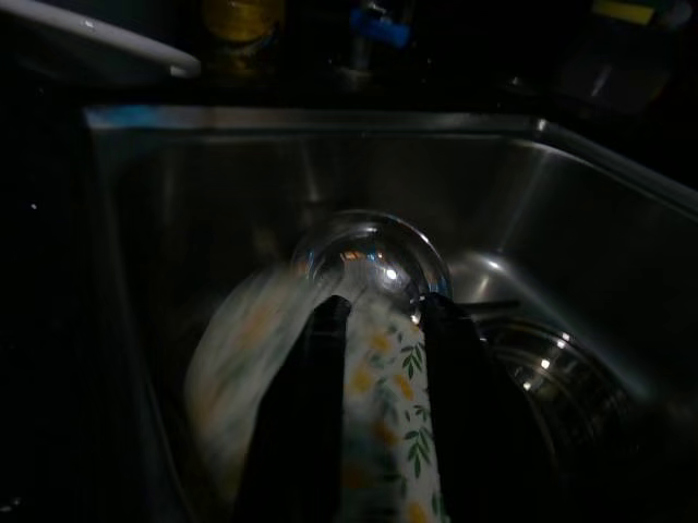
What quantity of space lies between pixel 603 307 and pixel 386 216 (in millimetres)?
265

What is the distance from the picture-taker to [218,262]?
38.4cm

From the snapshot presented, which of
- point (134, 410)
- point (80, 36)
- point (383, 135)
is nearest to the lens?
point (134, 410)

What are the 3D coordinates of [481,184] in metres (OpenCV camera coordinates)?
(0.150, -0.088, 0.520)

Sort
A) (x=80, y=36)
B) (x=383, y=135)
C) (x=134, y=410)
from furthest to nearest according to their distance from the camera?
(x=383, y=135), (x=80, y=36), (x=134, y=410)

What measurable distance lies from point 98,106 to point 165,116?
0.149ft

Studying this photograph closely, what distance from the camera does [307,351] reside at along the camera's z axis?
8.4cm

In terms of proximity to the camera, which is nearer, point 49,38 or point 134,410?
point 134,410

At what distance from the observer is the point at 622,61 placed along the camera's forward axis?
1.871 feet

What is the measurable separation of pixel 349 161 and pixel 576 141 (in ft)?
0.92

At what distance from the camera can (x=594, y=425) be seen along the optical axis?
41.8cm

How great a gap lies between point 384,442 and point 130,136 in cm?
28.3

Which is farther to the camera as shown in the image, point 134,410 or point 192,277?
point 192,277

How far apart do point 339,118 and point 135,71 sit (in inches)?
6.92

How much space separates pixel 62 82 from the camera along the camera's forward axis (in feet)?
1.00

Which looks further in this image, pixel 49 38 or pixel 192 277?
pixel 192 277

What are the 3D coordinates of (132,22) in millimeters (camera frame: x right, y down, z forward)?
(-151, -163, 304)

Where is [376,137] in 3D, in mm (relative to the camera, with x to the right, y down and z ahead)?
(23, -117, 427)

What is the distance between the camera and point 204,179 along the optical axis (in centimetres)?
35.1

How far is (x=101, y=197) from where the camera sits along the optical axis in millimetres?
236

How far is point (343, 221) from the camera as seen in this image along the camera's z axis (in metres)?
0.45

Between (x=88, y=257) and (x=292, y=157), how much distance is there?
23.9cm

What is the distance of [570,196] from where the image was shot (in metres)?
0.51
